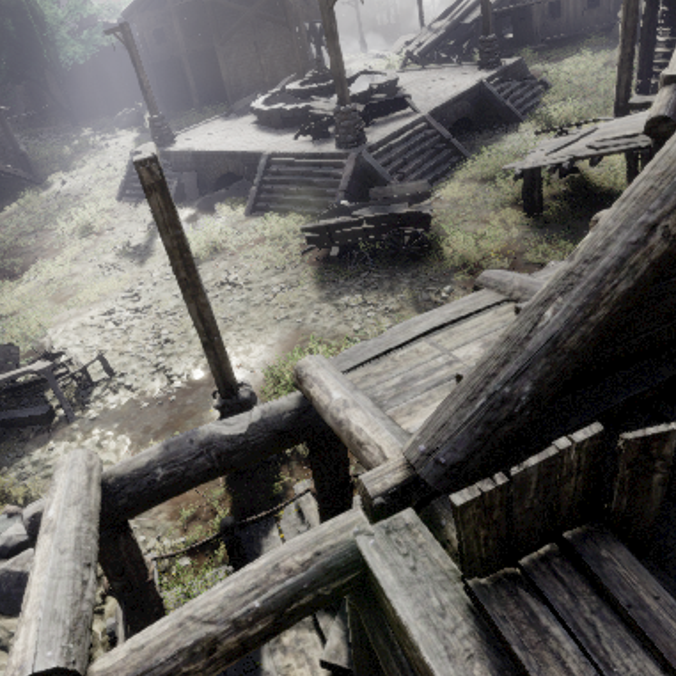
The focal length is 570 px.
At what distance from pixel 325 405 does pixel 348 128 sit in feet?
45.1

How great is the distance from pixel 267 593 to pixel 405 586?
2.60 ft

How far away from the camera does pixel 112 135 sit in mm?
34685

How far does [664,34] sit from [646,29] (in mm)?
2233

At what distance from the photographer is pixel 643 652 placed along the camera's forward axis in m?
2.50

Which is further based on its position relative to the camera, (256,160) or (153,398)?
(256,160)

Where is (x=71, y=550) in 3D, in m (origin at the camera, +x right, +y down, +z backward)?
(-1.75, 1.38, -3.80)

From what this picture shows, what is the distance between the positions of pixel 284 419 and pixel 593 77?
2494 cm

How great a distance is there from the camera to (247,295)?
13.6 m

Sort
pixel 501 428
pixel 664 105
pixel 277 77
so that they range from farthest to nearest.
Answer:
1. pixel 277 77
2. pixel 664 105
3. pixel 501 428

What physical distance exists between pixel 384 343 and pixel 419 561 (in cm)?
275

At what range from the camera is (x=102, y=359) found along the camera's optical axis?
11.6 meters

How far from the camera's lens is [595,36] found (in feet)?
98.8

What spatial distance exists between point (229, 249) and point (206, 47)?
27537 mm

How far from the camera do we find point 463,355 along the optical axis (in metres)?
5.07

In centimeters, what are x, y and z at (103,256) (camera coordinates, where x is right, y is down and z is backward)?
(-753, -265, -1781)

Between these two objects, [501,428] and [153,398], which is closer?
[501,428]

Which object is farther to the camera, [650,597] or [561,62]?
[561,62]

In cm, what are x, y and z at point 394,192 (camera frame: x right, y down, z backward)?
(145, -379, -1444)

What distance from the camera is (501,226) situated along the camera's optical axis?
1370 cm

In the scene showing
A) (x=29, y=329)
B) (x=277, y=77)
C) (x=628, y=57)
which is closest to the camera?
(x=29, y=329)

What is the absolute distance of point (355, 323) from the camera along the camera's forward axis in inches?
458

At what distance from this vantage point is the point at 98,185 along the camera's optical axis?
2595 cm
